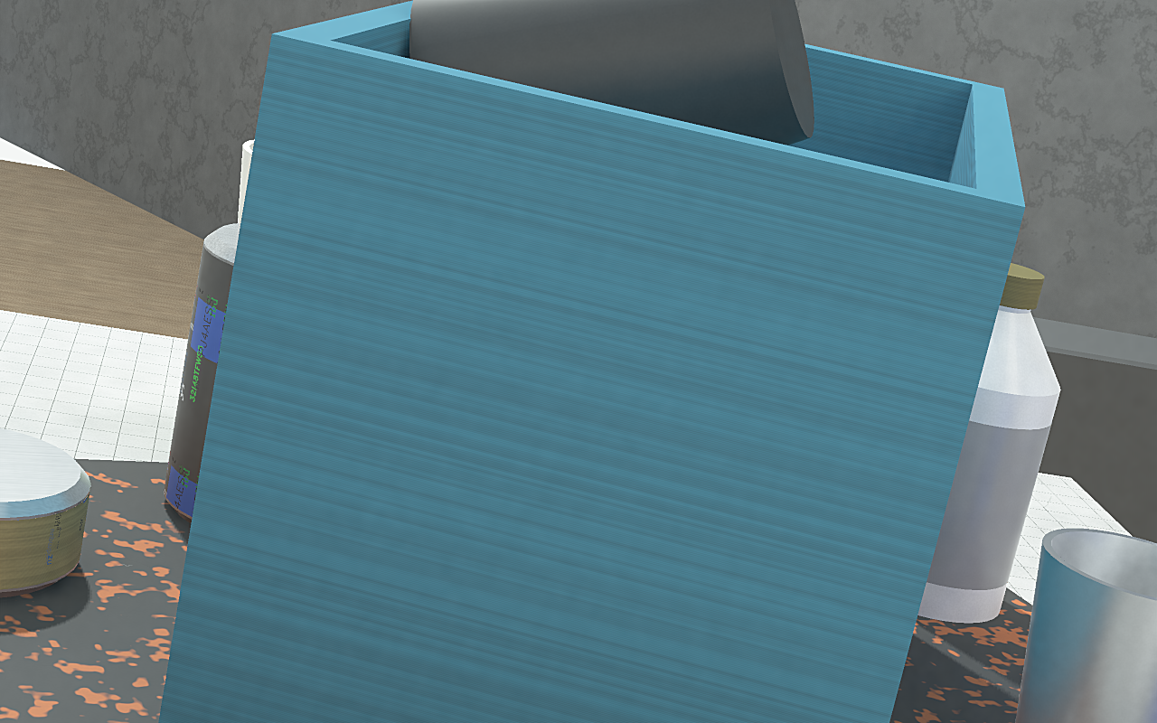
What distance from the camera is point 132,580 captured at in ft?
2.45

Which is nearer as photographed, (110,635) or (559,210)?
(559,210)

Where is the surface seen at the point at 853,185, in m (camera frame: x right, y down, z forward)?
(0.070, -0.045, 0.536)

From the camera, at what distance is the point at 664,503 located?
0.56 m

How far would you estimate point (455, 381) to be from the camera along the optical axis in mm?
566

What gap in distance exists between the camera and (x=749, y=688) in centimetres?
57.1

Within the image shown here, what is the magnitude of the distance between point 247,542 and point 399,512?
0.148 ft

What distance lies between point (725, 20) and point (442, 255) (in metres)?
0.13

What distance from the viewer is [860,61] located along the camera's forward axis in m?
0.81

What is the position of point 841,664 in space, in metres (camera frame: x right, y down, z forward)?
(0.070, 0.081, 0.565)

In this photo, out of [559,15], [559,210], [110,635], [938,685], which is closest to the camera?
[559,210]

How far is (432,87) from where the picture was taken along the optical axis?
549 millimetres

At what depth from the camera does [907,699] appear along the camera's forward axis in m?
0.79

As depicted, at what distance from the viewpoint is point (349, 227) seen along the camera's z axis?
1.844ft

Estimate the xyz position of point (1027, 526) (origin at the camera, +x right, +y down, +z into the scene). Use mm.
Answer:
(221, 81, 1037)

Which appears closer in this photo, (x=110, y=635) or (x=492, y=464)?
(x=492, y=464)

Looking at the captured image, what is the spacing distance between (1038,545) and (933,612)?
6.10 inches

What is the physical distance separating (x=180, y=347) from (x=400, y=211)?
50.2 cm

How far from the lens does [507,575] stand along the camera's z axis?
576 millimetres

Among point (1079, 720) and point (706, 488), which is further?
point (1079, 720)

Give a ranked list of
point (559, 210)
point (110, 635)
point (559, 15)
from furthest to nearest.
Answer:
point (110, 635)
point (559, 15)
point (559, 210)

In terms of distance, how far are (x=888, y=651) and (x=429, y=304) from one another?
153 mm

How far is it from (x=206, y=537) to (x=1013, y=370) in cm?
38.9
